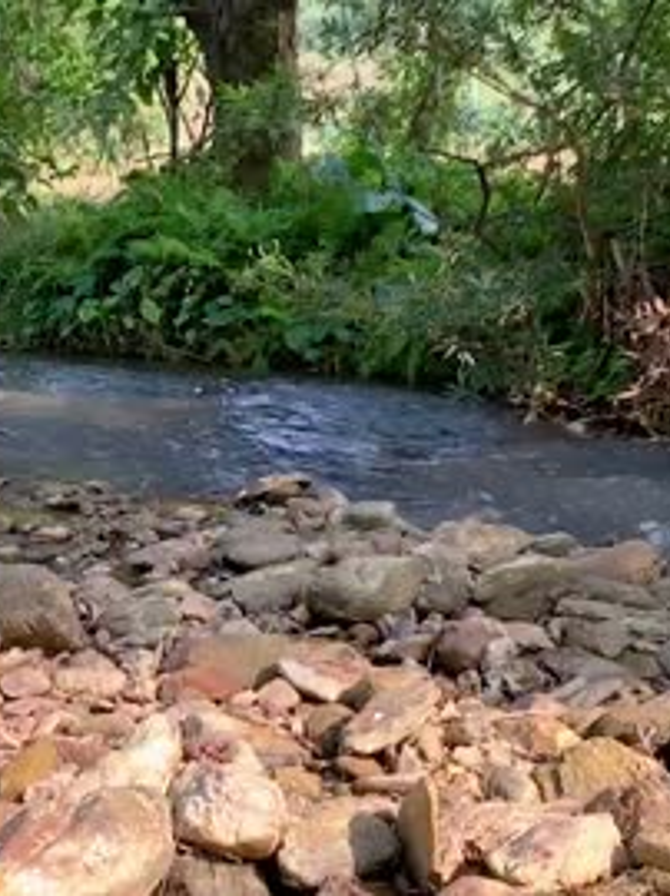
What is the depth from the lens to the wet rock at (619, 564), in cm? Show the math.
Opposite edges: (577, 561), (661, 561)
Actual span across the view ≈ 29.1 cm
Span in the image = 661 - 577 = 84 px
Focal length ≈ 1750 px
Depth = focal length * actual span / span in the image = 1750 * 29.1 / 84 = 606.2 cm
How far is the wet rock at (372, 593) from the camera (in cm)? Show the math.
Opposite edges: (306, 593), (422, 583)
Actual span across the view ≈ 37.6 cm
Span in the image = sqrt((422 - 306)^2 + (593 - 583)^2) = 116 px
Depth = focal length * actual span / span in the image = 1750 * 37.6 / 116 = 567.2 cm
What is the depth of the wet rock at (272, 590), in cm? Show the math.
Opposite edges: (228, 591), (317, 569)
Actual span across the view ≈ 30.7 cm
Span in the image = sqrt((317 - 228)^2 + (591 - 569)^2) = 92 px
Depth = focal length * actual span / span in the image = 1750 * 30.7 / 92 = 584.0 cm
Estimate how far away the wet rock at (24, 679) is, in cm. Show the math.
Opposite edges: (0, 686), (52, 681)
Actual span across the view ≈ 15.5 cm
Span in the image = sqrt((52 - 0)^2 + (686 - 681)^2) = 52 px
Depth = focal length * actual span / span in the image = 1750 * 15.5 / 52 = 521.6 cm
